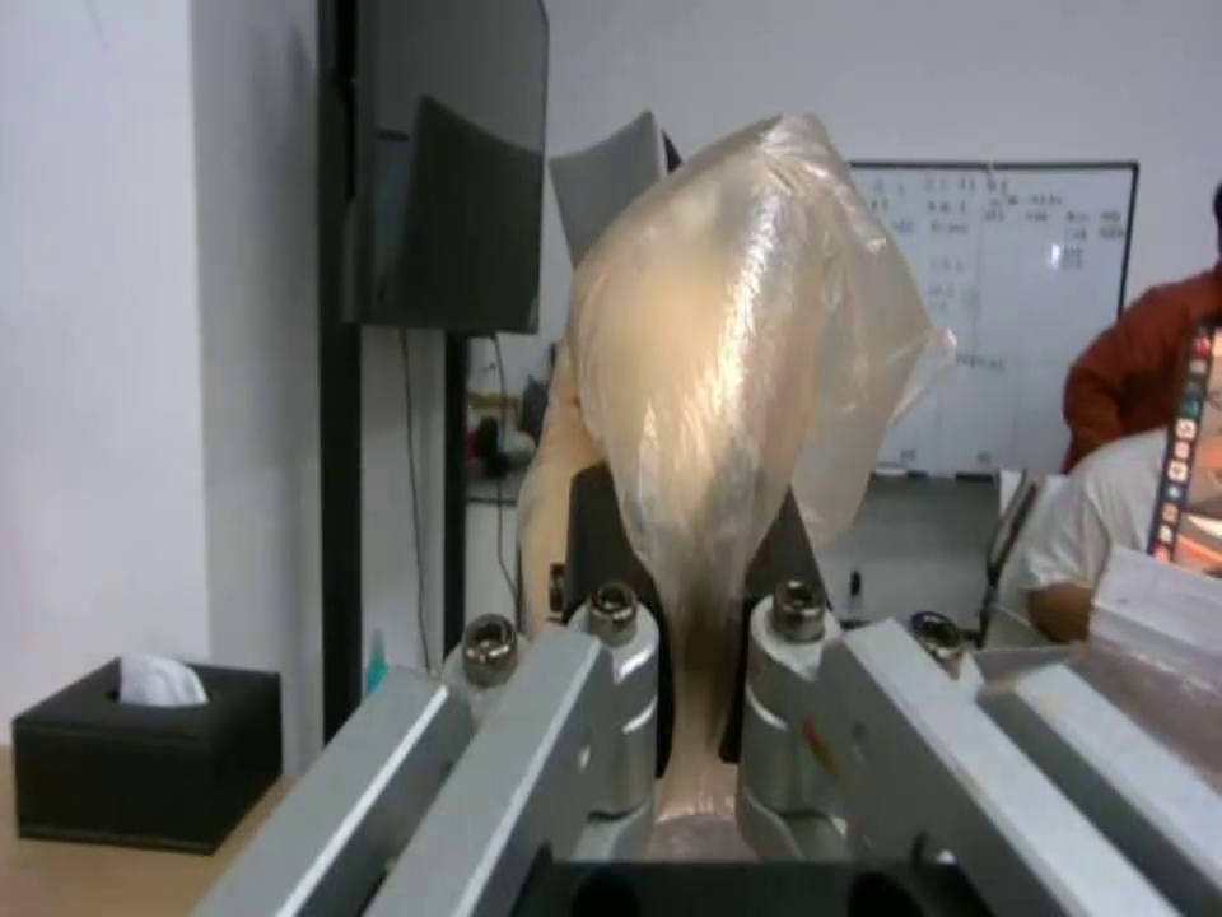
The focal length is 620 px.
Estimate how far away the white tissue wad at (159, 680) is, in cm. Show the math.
Real size ≈ 8.7 cm
Opposite edges: (122, 679), (200, 682)
Apparent size = sqrt((200 - 122)^2 + (682 - 679)^2) = 78 px
Depth = focal length * real size / apparent size = 620 * 8.7 / 78 = 69.2 cm
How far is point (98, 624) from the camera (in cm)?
72.8
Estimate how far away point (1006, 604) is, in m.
1.763
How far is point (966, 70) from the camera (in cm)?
261.8
